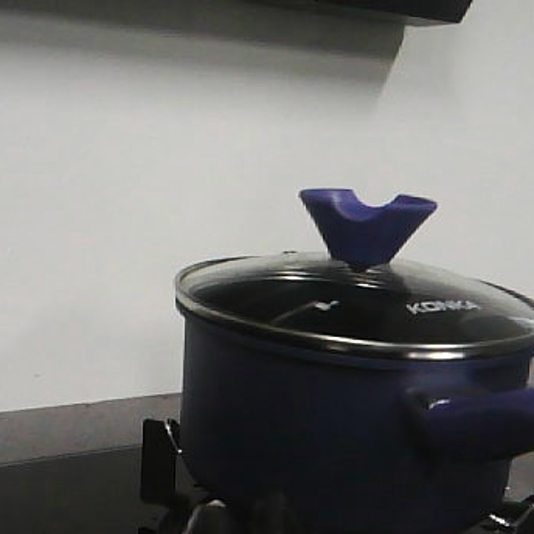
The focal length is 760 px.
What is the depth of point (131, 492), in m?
0.463
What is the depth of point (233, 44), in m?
0.561
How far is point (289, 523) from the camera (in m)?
0.104
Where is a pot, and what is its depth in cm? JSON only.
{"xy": [329, 427], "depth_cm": 29.4}
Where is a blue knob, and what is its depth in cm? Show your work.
Position in the image: (368, 225)
Edges: (361, 269), (367, 204)
Size in pixels = √((367 - 361)² + (269 - 204)²) = 65 px
Physical size ≈ 3.0 cm
Distance from the camera = focal length · physical size / size in pixels = 760 · 3.0 / 65 = 35.1 cm
